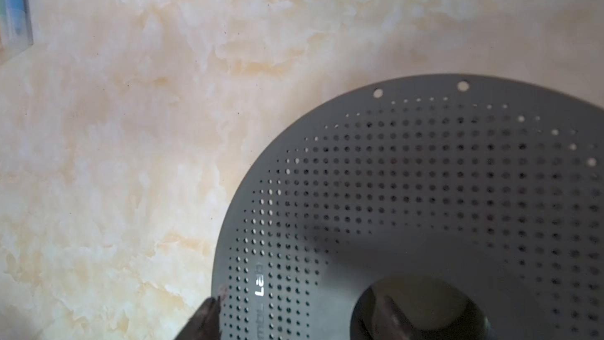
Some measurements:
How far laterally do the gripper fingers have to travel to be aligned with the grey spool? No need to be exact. right: 67 millimetres
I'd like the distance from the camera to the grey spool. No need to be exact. approx. 98 millimetres
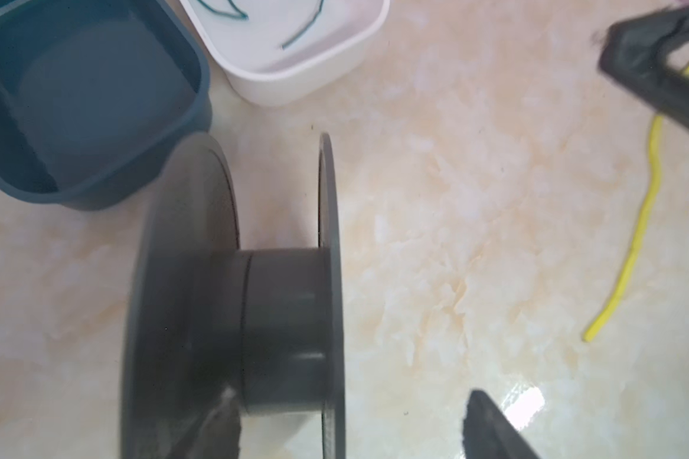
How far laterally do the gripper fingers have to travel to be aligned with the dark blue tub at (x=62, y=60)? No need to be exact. left: 258 millimetres
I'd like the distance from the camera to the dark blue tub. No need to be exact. approx. 365 millimetres
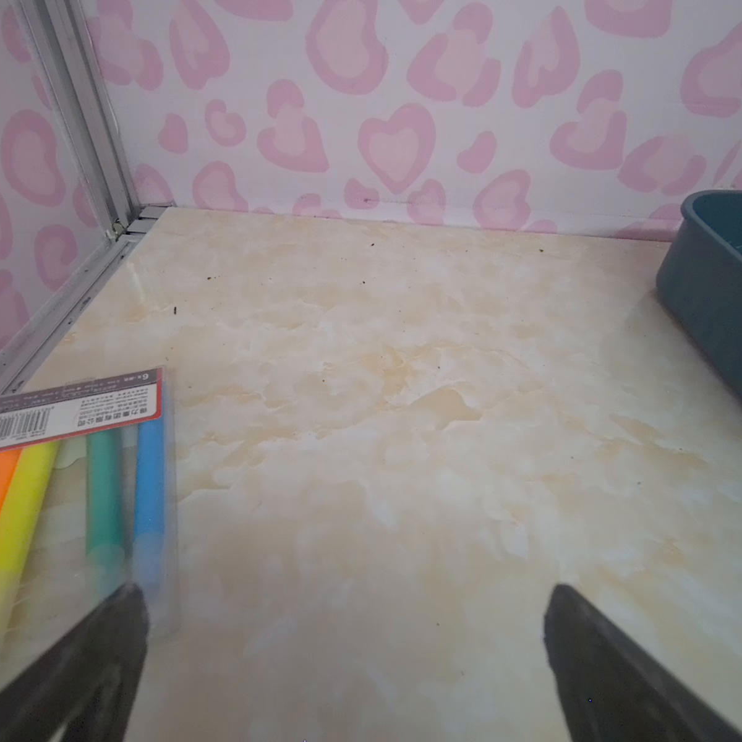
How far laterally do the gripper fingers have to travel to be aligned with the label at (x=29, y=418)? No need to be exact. left: 163 millimetres
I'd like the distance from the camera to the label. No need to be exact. approx. 220 millimetres
